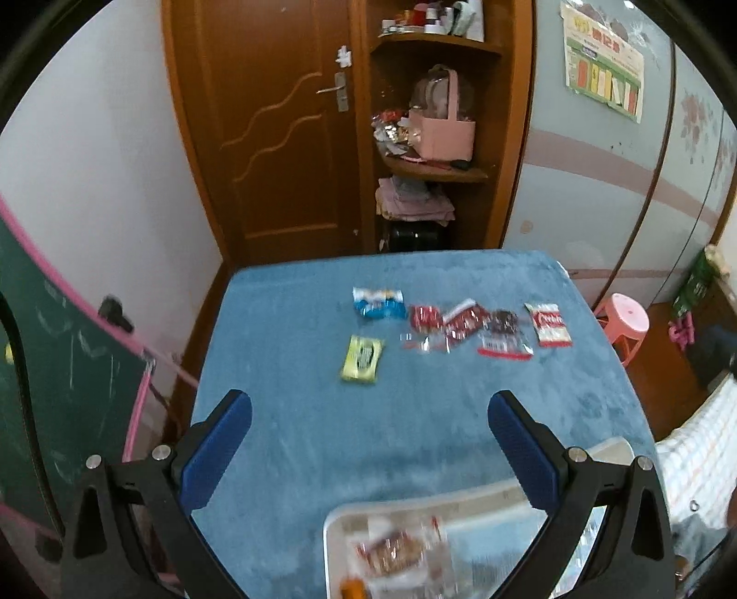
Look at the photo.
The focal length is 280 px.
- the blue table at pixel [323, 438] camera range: 29.9cm
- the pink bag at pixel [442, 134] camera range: 70.7cm
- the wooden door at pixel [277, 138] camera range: 107.8cm
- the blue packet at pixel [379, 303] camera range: 40.5cm
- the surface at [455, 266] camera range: 48.9cm
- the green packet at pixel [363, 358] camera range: 35.3cm
